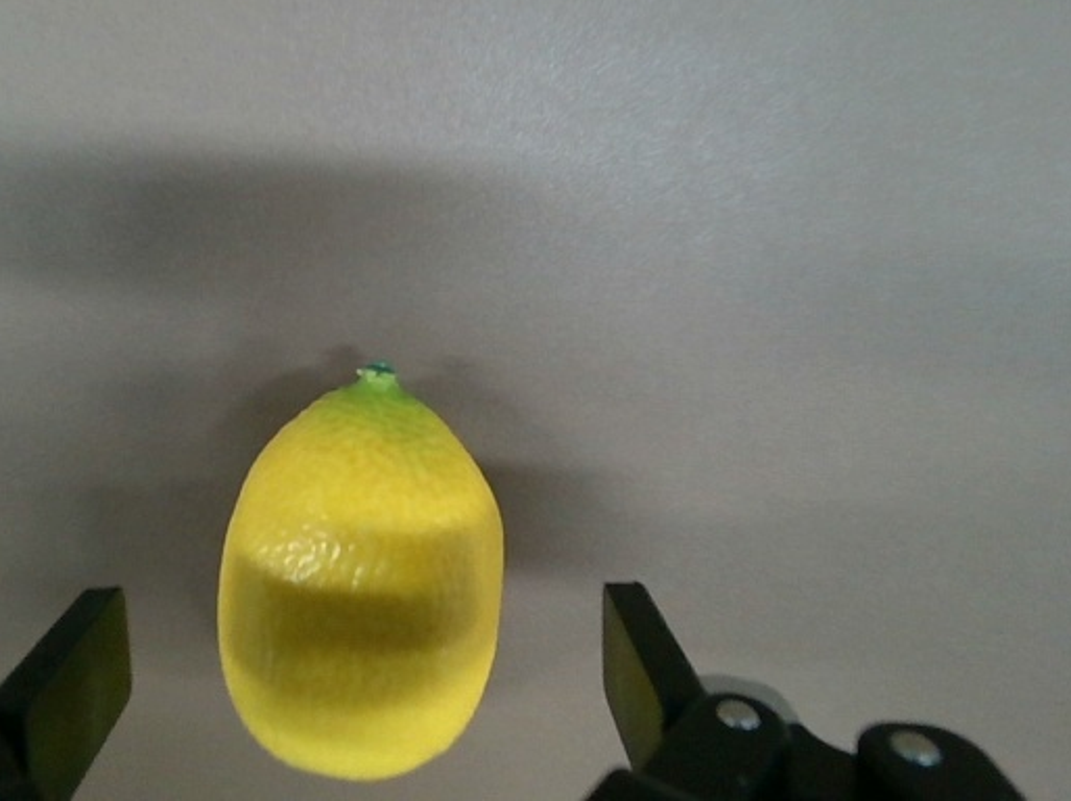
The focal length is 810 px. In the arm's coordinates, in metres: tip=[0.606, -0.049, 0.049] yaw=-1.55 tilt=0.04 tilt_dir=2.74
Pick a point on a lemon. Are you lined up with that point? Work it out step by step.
Lemon: at (362, 562)
Where the gripper would land: (367, 597)
Offset right in the picture ≈ 0.000 m
Offset up in the picture ≈ 0.011 m
Picture right, in the arm's axes = (cos(yaw), sin(yaw)) = (cos(-1.55), sin(-1.55)) = (0.021, -1.000)
Picture up, in the arm's axes = (-sin(yaw), cos(yaw)) = (1.000, 0.021)
Move = offset right × picture right + offset up × picture up = 0.000 × (0.021, -1.000) + 0.011 × (1.000, 0.021) = (0.011, 0.000) m
Goal = tip + move = (0.606, -0.049) + (0.011, 0.000) = (0.617, -0.049) m
Distance to move = √(0.011² + 0.000²) = 0.011 m
Lined up (within 0.02 m)? 0.011 < 0.02, so yes
